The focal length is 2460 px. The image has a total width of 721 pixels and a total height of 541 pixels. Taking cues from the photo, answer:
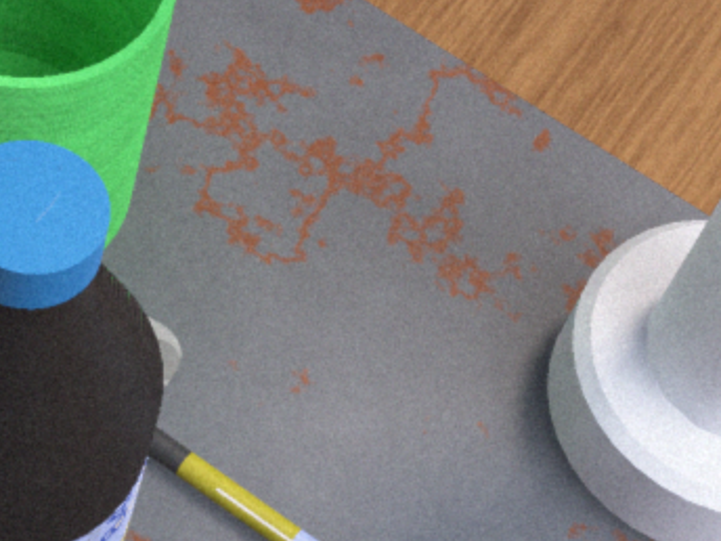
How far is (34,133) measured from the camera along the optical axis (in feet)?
2.07

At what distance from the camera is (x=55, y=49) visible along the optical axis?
0.73 meters

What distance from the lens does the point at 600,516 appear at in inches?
27.65

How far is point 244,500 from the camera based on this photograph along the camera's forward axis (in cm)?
67.3

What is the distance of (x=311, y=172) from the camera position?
2.439 feet

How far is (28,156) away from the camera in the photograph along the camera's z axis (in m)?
0.47

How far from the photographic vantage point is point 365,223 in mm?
738

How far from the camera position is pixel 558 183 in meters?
0.76
